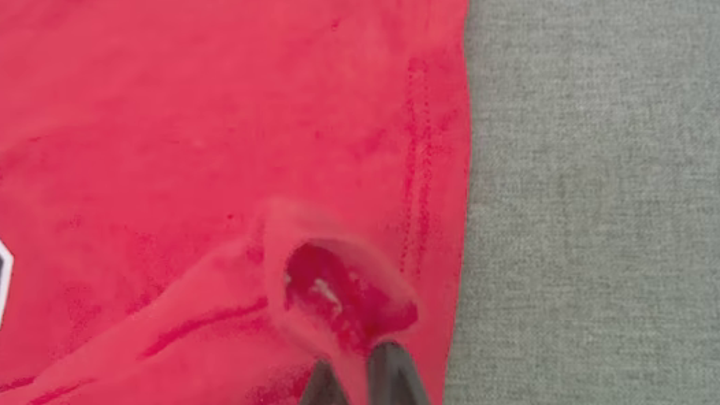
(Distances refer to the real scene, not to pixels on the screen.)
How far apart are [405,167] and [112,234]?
9.3cm

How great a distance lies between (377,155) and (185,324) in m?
0.11

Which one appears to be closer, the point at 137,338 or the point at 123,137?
the point at 137,338

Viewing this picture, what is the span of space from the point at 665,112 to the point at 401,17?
90mm

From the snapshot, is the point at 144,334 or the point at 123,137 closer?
the point at 144,334

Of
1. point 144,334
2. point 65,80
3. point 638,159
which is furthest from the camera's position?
point 65,80

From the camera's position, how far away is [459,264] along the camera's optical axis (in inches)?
7.45

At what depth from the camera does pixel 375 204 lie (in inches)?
7.85

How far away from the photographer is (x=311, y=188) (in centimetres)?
20.7

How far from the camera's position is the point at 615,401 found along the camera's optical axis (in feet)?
0.56

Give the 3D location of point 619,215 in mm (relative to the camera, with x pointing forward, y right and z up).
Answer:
(194, 74, -4)

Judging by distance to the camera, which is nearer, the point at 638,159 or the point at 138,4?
the point at 638,159

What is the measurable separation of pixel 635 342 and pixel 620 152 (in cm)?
5.9

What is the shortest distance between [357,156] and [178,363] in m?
0.11

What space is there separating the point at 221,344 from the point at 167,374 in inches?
0.46

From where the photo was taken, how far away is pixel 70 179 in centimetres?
22.6

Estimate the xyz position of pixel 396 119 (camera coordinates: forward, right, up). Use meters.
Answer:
(0.216, 0.011, 0.025)

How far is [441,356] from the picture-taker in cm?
17.6

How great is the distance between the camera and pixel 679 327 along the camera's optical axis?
176mm

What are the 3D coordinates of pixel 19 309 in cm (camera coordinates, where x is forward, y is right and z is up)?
(20.4, -10.5, -3.3)

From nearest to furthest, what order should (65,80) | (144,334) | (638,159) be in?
(144,334)
(638,159)
(65,80)

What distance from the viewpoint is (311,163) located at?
21.3 centimetres

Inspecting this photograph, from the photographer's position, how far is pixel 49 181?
226 mm
